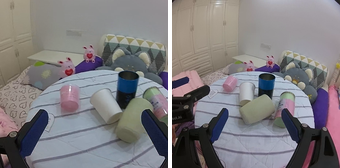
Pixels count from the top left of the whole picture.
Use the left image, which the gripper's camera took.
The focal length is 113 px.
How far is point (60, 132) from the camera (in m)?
0.260
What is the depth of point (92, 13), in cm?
121.0
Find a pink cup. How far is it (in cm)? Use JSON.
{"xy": [69, 97], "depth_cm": 31.3}
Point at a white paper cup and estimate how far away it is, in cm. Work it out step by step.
Location: (105, 107)
Edges: (97, 112), (115, 100)
Span in pixels = √((115 − 97)² + (112 − 100)²) = 22 px
True span ≈ 5.8 cm
Depth = focal length × true span / span in pixels = 113 × 5.8 / 22 = 29.8 cm
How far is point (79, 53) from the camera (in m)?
1.548
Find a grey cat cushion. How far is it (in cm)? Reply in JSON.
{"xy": [130, 65], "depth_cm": 94.6}
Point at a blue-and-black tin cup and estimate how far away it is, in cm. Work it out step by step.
Location: (127, 89)
Edges: (116, 89), (136, 91)
Span in pixels = √((136 − 116)² + (91 − 89)²) = 20 px
True span ≈ 5.9 cm
Depth = focal length × true span / span in pixels = 113 × 5.9 / 20 = 33.3 cm
